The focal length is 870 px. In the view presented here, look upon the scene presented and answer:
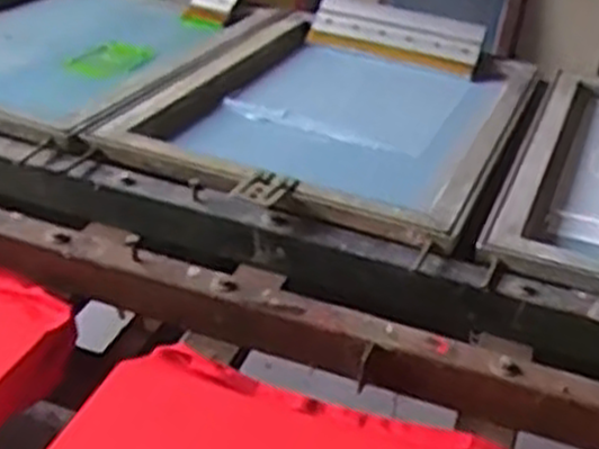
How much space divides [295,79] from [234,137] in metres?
0.22

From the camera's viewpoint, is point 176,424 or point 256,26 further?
point 256,26

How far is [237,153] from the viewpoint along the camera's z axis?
110.9 cm

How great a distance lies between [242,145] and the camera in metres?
1.12

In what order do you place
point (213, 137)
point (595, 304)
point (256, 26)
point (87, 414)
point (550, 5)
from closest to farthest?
point (87, 414)
point (595, 304)
point (213, 137)
point (256, 26)
point (550, 5)

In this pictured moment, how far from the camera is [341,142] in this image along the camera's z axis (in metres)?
1.17

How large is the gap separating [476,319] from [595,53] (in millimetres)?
1843

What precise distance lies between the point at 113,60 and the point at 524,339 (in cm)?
73.8

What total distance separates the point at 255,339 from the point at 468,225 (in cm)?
26.9

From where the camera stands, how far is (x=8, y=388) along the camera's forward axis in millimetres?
813

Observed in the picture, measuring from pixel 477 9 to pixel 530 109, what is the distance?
4.429ft

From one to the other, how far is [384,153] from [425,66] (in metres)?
0.29

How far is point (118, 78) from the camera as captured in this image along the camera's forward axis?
4.118 ft

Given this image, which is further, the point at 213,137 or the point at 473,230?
the point at 213,137

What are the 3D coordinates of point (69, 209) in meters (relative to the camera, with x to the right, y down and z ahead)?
(-0.270, -0.017, 1.045)

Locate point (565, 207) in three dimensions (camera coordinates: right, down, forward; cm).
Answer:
(33.6, -2.1, 108.6)

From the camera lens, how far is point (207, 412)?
0.81 m

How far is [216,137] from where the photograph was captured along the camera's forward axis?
112.2 cm

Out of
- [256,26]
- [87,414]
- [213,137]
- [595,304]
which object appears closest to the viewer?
[87,414]

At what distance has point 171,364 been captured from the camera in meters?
0.84

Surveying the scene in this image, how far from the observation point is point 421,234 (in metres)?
0.95

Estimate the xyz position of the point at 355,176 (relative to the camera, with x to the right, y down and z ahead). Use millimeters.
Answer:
(71, -62, 1113)

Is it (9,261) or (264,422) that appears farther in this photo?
(9,261)
